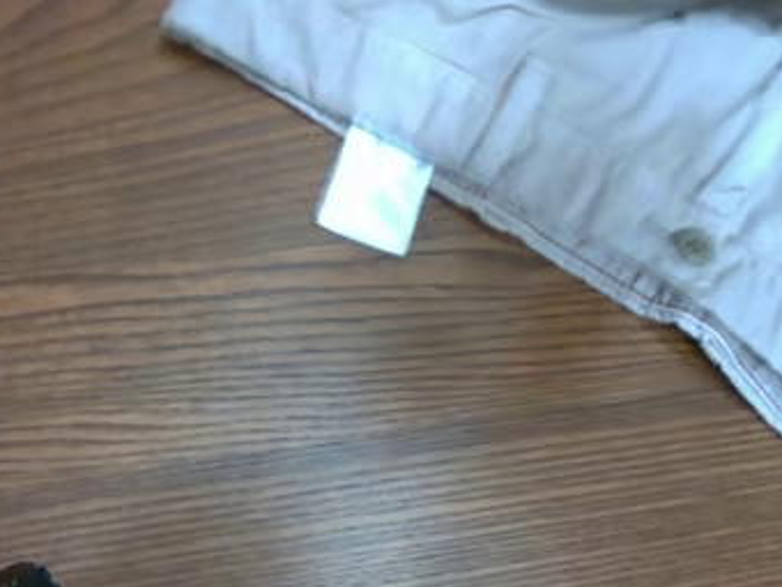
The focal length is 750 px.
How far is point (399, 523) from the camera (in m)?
0.26
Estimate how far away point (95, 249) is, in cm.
26.7
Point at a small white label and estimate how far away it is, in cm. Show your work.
Pixel: (382, 178)
Endpoints: (331, 174), (419, 207)
Apparent size = sqrt((419 - 331)**2 + (207 - 174)**2) = 94 px
Real size ~ 3.7 cm
Distance from the camera = focal length * real size / apparent size = 750 * 3.7 / 94 = 29.5 cm
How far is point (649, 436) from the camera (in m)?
0.29
